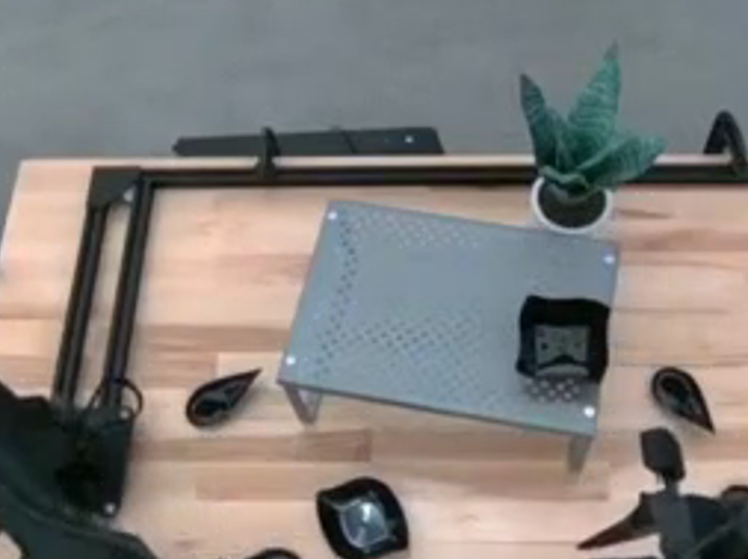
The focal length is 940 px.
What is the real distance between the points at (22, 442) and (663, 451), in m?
0.59
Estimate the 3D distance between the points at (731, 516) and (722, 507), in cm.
1.0
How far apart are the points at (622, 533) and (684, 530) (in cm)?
9.4
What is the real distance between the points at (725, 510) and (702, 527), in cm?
4.5
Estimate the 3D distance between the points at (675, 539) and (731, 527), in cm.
6.5
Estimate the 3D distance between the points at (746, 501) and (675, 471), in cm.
6.3
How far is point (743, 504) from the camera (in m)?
0.77
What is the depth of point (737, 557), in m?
0.75
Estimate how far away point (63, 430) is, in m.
0.89
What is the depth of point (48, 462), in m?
0.91
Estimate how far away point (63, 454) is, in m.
0.91
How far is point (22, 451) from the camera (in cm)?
88.2
